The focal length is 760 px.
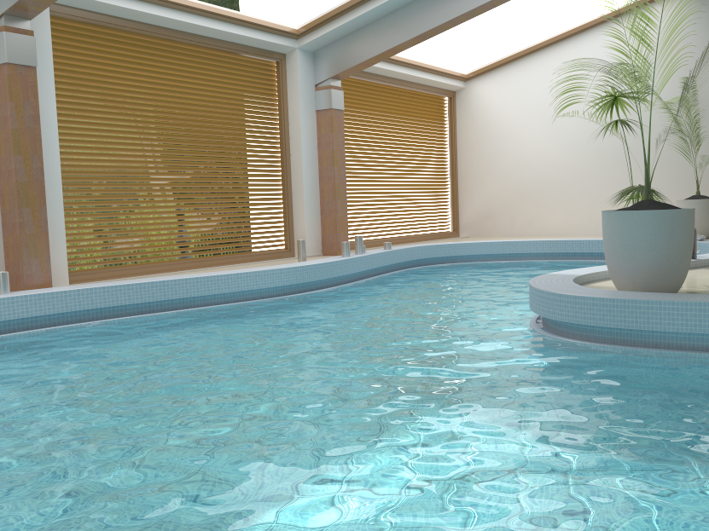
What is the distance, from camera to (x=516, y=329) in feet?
19.2

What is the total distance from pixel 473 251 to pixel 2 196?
7222 millimetres

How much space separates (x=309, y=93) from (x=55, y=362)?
694cm

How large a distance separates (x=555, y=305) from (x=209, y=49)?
676 centimetres

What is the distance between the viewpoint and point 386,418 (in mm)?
3592

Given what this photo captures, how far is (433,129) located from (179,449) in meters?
12.8

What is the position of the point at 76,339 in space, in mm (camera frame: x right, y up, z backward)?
(-2270, -607, -6265)

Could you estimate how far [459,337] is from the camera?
18.4 ft

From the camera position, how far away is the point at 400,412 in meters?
3.68

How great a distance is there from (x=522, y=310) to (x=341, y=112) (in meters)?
5.63

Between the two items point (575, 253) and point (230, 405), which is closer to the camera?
point (230, 405)

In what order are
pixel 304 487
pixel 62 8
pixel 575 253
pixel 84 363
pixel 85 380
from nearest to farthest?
pixel 304 487 → pixel 85 380 → pixel 84 363 → pixel 62 8 → pixel 575 253

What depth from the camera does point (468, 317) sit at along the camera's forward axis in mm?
6569

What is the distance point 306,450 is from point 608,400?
1.57m

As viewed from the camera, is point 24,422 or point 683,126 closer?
point 24,422

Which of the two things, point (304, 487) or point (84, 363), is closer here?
point (304, 487)

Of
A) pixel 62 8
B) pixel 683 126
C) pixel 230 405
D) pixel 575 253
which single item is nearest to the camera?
pixel 230 405

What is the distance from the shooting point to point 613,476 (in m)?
2.72

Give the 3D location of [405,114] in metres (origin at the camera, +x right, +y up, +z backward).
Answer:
(0.98, 2.88, -14.39)

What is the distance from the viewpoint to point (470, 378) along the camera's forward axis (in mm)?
4307

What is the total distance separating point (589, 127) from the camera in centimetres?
1400

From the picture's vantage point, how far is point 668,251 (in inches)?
208

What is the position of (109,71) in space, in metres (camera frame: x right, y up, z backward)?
(-2.87, 2.28, -9.01)
